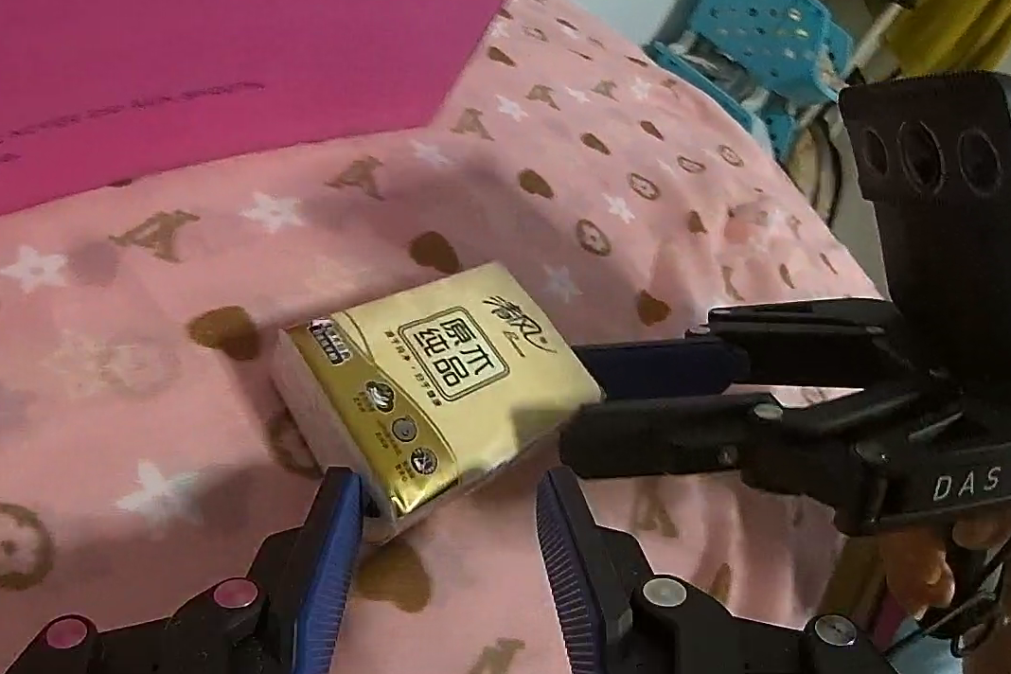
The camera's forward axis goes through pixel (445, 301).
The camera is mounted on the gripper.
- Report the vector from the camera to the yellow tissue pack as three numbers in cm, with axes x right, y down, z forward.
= -0.6, 1.2, 13.3
